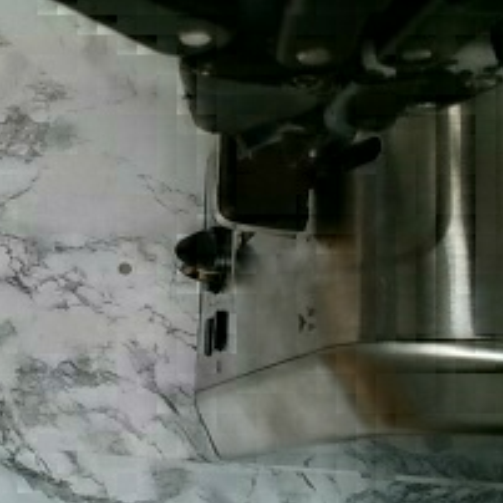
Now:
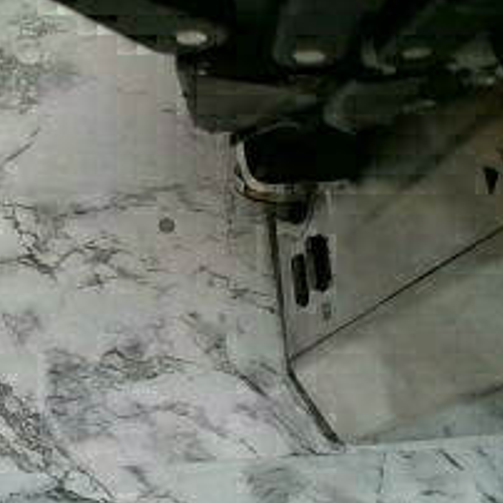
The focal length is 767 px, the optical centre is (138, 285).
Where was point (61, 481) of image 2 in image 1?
[13, 454]
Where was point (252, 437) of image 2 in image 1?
[162, 442]
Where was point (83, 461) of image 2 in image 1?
[31, 442]
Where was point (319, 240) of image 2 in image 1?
[223, 314]
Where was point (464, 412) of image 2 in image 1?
[323, 450]
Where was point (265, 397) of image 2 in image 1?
[176, 413]
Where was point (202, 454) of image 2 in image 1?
[122, 449]
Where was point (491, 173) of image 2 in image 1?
[304, 323]
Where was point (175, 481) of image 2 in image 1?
[98, 467]
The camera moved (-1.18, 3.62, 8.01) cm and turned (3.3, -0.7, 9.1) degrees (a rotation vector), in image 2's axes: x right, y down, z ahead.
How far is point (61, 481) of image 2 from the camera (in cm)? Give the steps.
Match in image 1: (13, 454)
Lens distortion: small
With the camera's turn undone = (13, 454) rotated by (-3.3, 0.7, -9.1) degrees = (53, 518)
Shift in y = 518 − 481 = 37 px
Pixels from centre = 518 − 285 = 233 px
Depth = (focal length × move down − pixels from centre × move ahead) / shift = (767 × 3.62 − 233 × 8.01) / 37 = (2776.54 − 1866.33) / 37 = 910.21 / 37 = 24.6 cm
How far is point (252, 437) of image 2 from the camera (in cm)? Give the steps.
Match in image 1: (162, 442)
Lens distortion: small
With the camera's turn undone = (162, 442) rotated by (-3.3, 0.7, -9.1) degrees = (200, 482)
Shift in x = 200 − 252 = -52 px
Pixels from centre = 200 − 138 = 62 px
Depth = (focal length × move right − pixels from centre × move ahead) / shift = (767 × (-1.18) − 62 × 8.01) / (-52) = (-905.06 − 496.62) / (-52) = -1401.68 / (-52) = 27.0 cm
